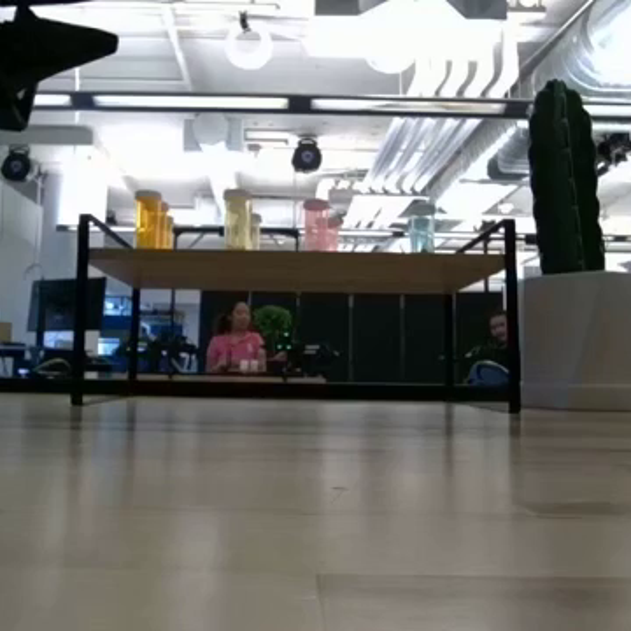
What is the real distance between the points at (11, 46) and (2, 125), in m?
0.07
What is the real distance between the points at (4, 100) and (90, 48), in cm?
7.6
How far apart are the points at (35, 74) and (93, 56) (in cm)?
3.9
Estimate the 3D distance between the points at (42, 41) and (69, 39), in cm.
1.7
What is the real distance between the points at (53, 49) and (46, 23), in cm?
2.1
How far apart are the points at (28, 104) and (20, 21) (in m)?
0.06
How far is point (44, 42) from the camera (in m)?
0.36
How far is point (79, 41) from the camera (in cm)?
35.5
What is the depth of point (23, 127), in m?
0.41
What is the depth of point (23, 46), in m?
0.36
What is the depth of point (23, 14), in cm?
36.4
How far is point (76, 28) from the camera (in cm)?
35.8
